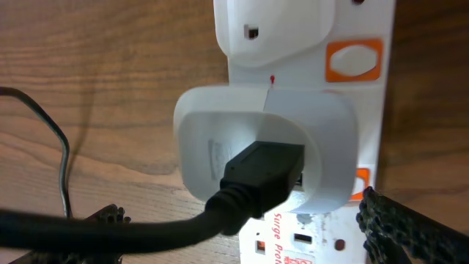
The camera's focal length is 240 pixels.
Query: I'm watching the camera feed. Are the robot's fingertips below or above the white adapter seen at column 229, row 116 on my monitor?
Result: Below.
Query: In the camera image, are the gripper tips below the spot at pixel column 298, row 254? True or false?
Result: False.
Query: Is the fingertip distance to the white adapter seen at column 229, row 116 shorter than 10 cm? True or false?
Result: True.
